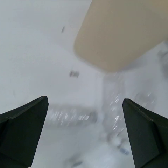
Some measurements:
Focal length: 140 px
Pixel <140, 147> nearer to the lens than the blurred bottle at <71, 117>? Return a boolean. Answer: true
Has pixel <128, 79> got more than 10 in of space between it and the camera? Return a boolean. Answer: true
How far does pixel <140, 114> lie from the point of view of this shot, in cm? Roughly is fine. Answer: 10 cm
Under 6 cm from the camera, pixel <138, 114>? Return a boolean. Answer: false
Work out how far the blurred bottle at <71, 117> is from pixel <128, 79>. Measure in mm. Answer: 262 mm
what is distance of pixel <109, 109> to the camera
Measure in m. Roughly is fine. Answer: 0.43 m
